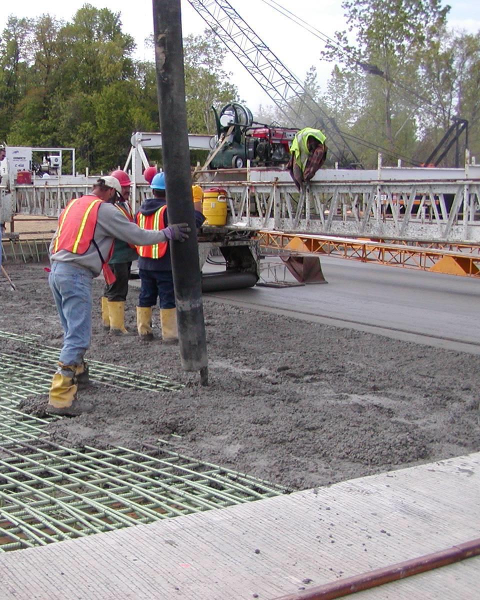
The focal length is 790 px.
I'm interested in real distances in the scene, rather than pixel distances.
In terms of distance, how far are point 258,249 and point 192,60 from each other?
37007 mm

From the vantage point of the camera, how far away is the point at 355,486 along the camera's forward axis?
4.54 metres

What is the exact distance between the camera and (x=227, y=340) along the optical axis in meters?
9.27

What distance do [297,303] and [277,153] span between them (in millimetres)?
5766

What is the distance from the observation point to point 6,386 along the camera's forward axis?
23.4ft

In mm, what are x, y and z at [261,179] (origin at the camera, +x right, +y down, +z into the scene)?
(393, -2226, 14703)

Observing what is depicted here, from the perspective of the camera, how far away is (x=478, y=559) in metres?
3.72

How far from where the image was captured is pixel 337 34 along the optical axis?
4144cm

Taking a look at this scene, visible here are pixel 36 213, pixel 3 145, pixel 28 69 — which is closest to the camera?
pixel 36 213

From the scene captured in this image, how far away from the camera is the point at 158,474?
4926 millimetres

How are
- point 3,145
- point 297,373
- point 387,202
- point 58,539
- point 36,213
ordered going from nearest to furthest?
point 58,539 → point 297,373 → point 387,202 → point 36,213 → point 3,145

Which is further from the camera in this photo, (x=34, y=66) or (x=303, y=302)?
(x=34, y=66)

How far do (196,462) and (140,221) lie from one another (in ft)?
14.8

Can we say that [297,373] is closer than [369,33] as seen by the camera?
Yes

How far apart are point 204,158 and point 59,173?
20959 mm

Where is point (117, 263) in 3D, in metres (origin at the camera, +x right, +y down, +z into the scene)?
(-1.41, -0.43, 9.19)

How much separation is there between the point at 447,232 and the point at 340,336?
2213 millimetres

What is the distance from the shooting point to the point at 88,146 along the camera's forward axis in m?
56.3

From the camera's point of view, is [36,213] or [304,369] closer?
[304,369]

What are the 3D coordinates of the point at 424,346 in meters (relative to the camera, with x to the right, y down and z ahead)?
(2.04, 0.52, 8.78)

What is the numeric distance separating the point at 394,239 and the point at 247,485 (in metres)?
7.10

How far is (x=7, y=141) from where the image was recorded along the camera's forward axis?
60.2 m

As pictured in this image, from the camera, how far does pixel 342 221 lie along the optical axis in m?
11.9
